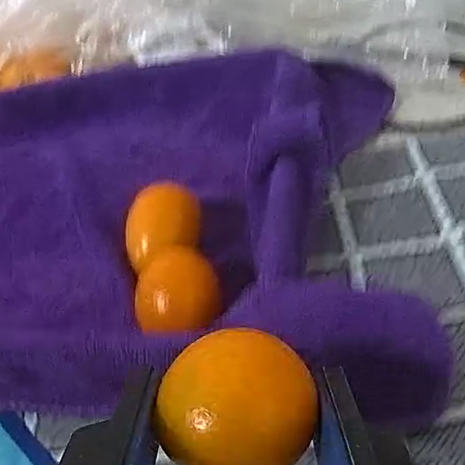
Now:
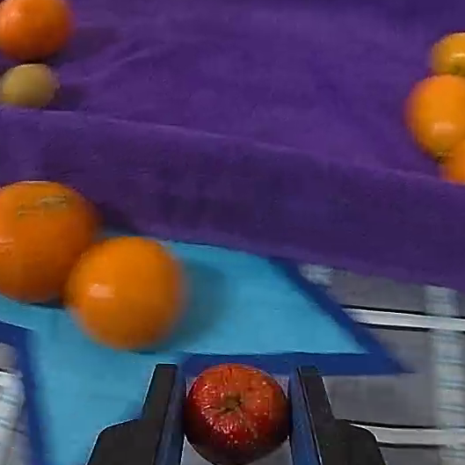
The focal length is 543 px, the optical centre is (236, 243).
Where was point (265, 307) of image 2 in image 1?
out of view
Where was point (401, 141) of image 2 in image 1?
[127, 264]
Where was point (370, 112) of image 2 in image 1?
[109, 237]
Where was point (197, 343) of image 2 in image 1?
out of view
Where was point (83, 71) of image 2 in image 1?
out of view
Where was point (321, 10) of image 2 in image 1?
[101, 126]
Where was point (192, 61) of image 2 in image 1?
out of view
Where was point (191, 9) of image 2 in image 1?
out of view
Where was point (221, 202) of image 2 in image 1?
out of view
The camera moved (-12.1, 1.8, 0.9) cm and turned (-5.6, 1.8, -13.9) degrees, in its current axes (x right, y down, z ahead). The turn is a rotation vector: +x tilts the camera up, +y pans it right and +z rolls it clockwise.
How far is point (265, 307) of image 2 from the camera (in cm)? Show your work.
Same point in image 1: out of view, so can't triangulate
Estimated depth ≈ 17.0 cm
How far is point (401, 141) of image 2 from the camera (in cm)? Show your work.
Same point in image 1: (127, 264)
Lens distortion: too large to triangulate
Estimated depth ≈ 21.8 cm
